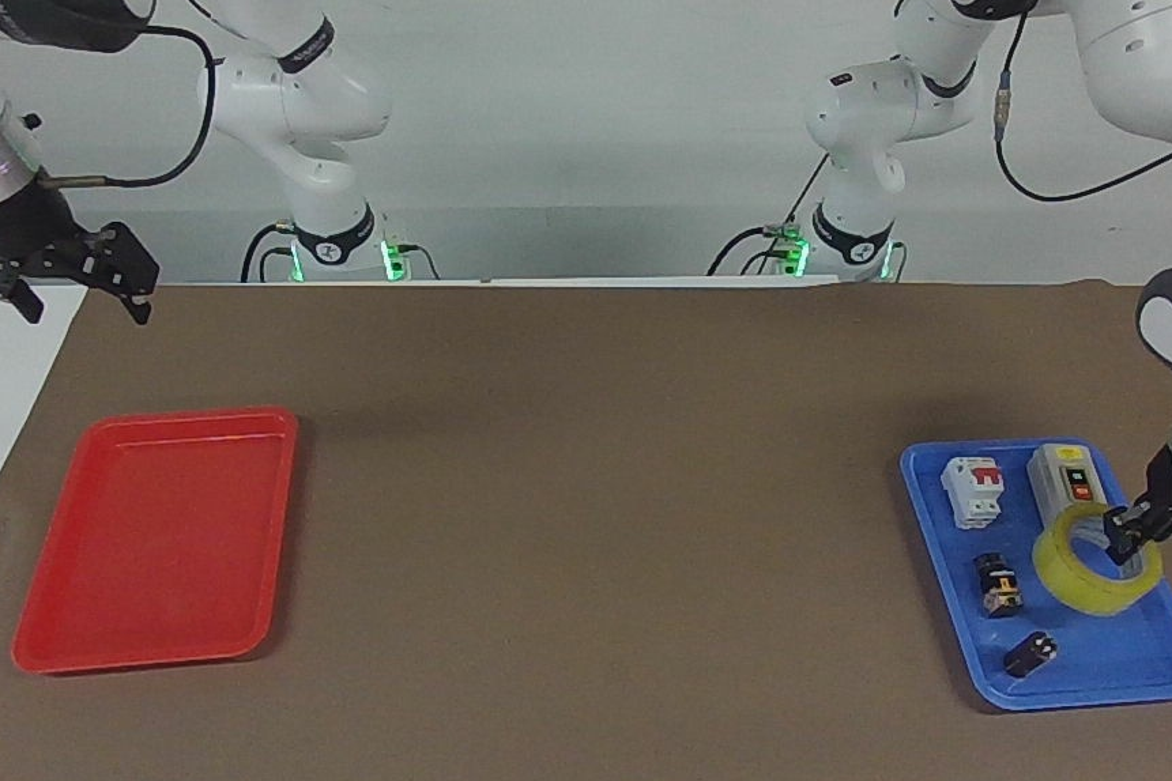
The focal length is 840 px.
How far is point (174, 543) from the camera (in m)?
0.978
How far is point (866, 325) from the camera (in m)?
1.204
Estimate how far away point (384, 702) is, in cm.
87.6
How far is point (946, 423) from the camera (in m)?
1.104
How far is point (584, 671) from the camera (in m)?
0.900
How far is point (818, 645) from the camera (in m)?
0.923
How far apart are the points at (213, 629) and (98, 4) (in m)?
0.630
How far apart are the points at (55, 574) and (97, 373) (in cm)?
32.1
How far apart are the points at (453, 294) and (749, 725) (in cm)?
73.5
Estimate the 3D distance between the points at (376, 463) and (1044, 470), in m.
0.822
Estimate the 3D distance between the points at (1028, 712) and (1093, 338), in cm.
60.9
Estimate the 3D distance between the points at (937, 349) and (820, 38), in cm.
76.8
